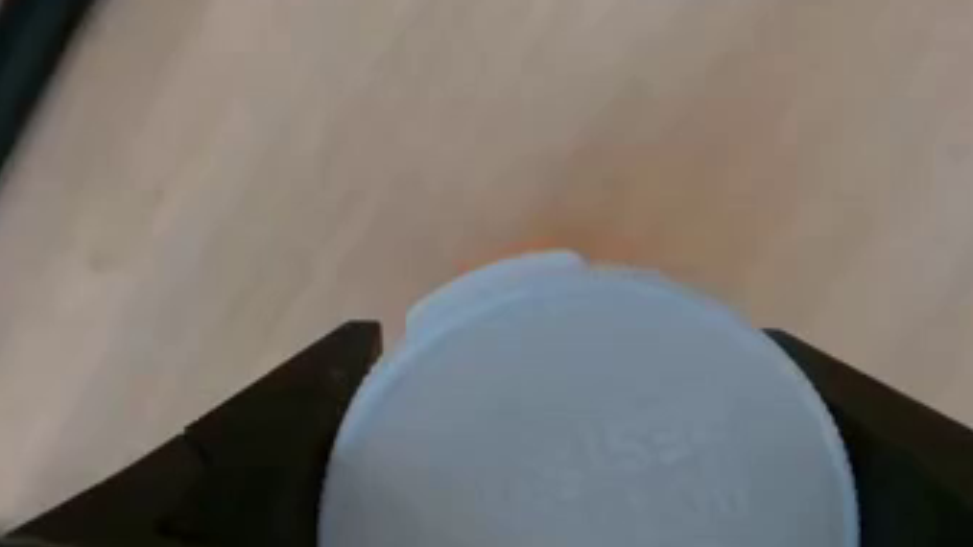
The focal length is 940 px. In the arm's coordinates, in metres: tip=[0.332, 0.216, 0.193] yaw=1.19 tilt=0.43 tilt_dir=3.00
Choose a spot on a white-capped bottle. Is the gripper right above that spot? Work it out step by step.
White-capped bottle: pixel (594, 496)
Where the gripper would land: (569, 375)
Gap right in the image ≈ 0.004 m
Gap up in the image ≈ -0.006 m
Image right, in the arm's axes = (cos(yaw), sin(yaw)) = (cos(1.19), sin(1.19)) = (0.372, 0.928)
Image up, in the arm's axes = (-sin(yaw), cos(yaw)) = (-0.928, 0.372)
Move = gap right × image right + gap up × image up = 0.004 × (0.372, 0.928) + (-0.006) × (-0.928, 0.372) = (0.007, 0.001) m
Target = tip + move = (0.332, 0.216) + (0.007, 0.001) = (0.339, 0.217) m
Distance to move = √(0.007² + 0.001²) = 0.007 m
Lined up (within 0.02 m)? 0.007 < 0.02, so yes
